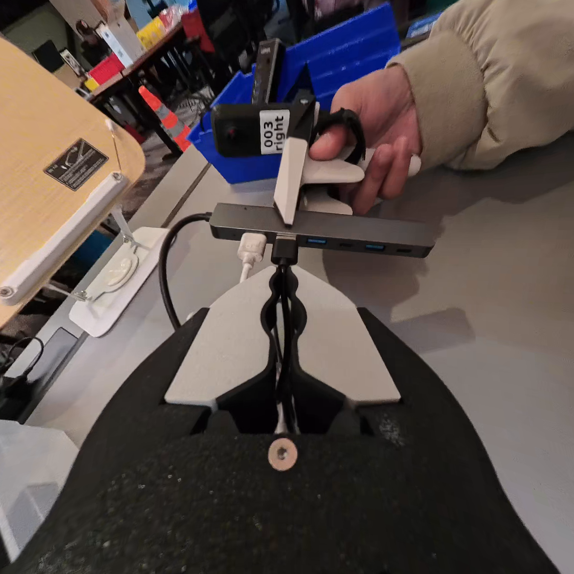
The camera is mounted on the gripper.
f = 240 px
What distance is the black plug at (x=284, y=250) from the camera at in cm? Digits only.
Answer: 13.5
What's the spatial distance between the white stand at (x=114, y=279) and the tilted wooden board at (x=46, y=174) in cm? Digits only.
Answer: 18.6
From where the camera is, is the white stand at (x=114, y=279) the more distant one compared to the dark grey USB hub at (x=357, y=228)? True or false?
Answer: true
I want to know how far the white plug at (x=252, y=248) is from the camera. (in cm) Digits only.
Answer: 13.7
camera to point (x=221, y=224) longer than camera to the tilted wooden board at (x=46, y=174)? True or false?
Answer: false
What's the camera's distance to point (x=166, y=387) in cm? Digits only.
Answer: 6.6
What's the camera depth reading for the blue bin at (x=326, y=80) in cm? Digits only.
Answer: 42.4
